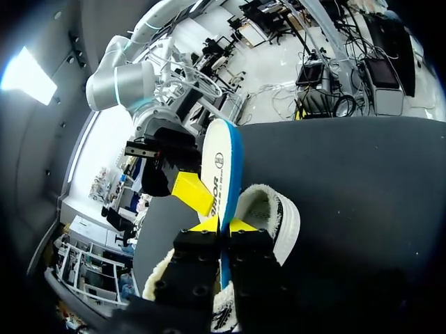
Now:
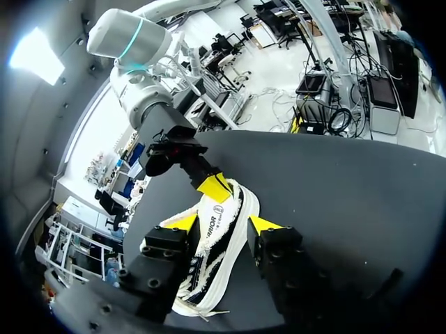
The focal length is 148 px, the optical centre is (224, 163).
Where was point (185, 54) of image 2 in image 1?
[177, 60]
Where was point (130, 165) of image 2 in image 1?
[134, 179]
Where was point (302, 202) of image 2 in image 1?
[348, 199]
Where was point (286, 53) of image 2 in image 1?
[278, 49]
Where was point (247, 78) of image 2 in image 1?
[242, 78]
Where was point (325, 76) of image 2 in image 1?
[322, 64]
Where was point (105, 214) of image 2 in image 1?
[114, 231]
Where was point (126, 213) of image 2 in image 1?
[134, 229]
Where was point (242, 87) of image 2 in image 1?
[238, 88]
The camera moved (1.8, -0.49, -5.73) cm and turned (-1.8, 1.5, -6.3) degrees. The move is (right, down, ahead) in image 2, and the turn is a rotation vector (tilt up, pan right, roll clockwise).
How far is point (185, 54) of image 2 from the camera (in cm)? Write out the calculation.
Same point in image 1: (177, 60)
Lens distortion: too large to triangulate
Depth by eye ≈ 129.8 cm
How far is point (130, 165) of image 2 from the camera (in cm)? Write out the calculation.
Same point in image 1: (134, 179)
Lens distortion: too large to triangulate
Depth by eye ≈ 363.3 cm
